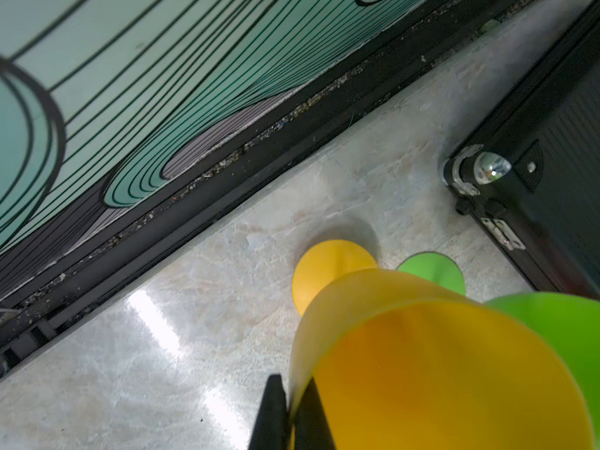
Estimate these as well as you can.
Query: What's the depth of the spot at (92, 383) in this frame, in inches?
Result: 9.8 in
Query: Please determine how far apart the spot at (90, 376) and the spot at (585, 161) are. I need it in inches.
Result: 16.4 in
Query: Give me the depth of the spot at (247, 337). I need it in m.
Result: 0.259 m
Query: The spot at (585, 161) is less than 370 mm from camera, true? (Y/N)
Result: Y
